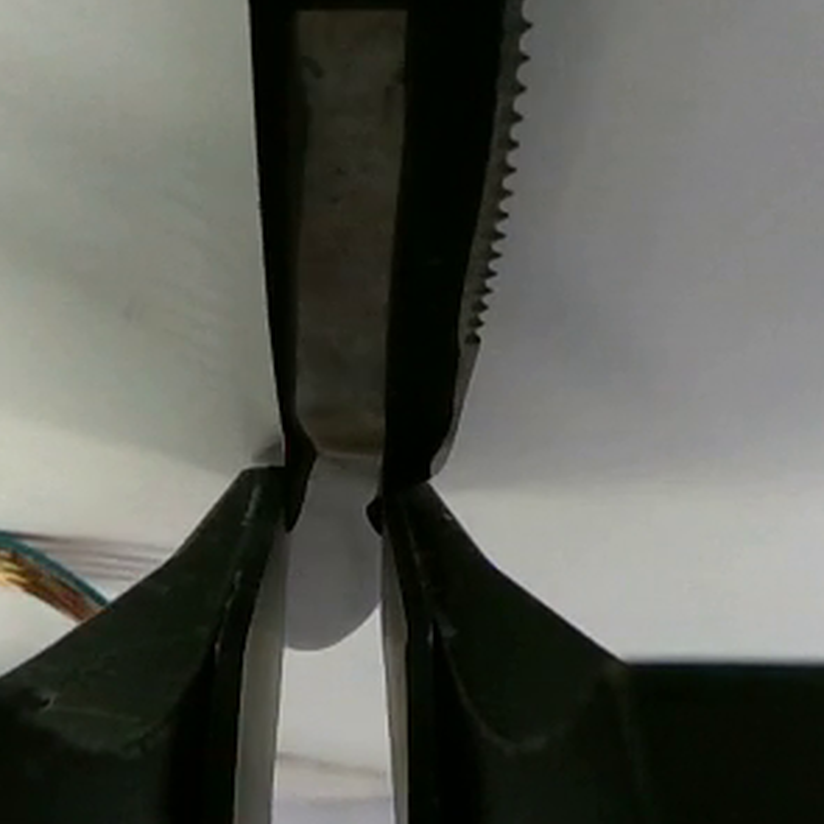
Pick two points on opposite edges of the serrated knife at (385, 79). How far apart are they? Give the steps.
True size ≈ 1.8 cm
Opposite edges: (255, 79), (518, 79)
Size in the image = 518 - 255 = 263 px
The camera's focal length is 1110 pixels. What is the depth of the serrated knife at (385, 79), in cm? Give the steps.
Distance = focal length × true size / size in the image = 1110 × 1.8 / 263 = 7.6 cm
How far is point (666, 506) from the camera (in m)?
0.15
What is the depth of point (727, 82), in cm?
7.7
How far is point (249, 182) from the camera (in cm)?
9.0
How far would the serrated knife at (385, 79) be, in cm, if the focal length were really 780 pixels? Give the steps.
Distance = focal length × true size / size in the image = 780 × 1.8 / 263 = 5.3 cm
